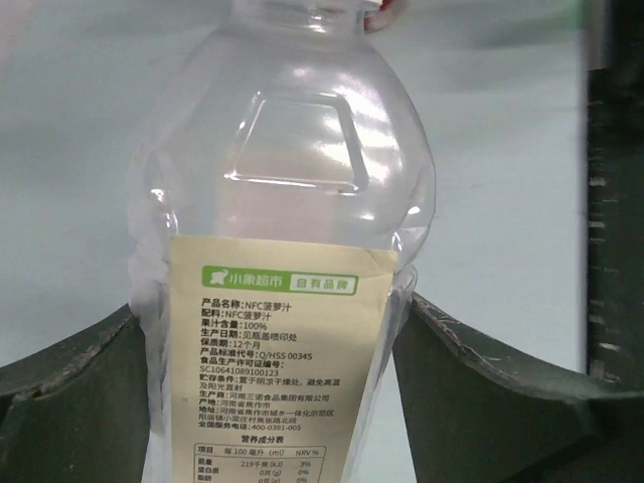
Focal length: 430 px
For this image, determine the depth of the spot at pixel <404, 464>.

0.289 meters

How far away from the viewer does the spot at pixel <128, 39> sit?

0.521 meters

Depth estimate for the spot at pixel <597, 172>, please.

0.325 meters

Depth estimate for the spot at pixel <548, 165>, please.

0.338 meters

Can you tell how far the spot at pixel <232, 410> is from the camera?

0.111 meters

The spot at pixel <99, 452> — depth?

0.083 meters

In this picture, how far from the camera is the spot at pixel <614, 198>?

0.315 meters

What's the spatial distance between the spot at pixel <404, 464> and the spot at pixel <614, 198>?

0.233 meters

